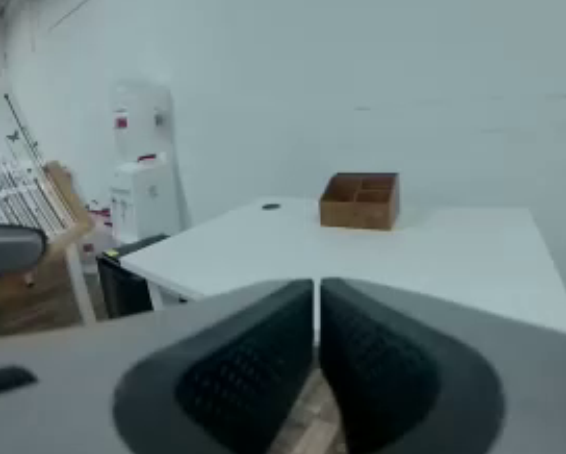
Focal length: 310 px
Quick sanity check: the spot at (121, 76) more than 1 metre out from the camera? yes
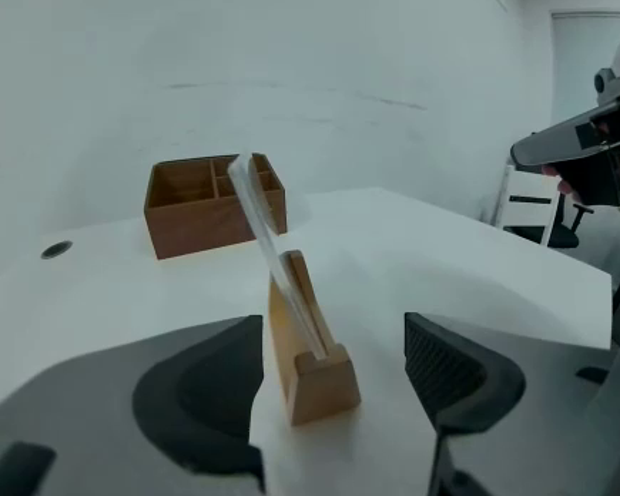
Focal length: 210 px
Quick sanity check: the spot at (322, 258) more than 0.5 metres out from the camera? no
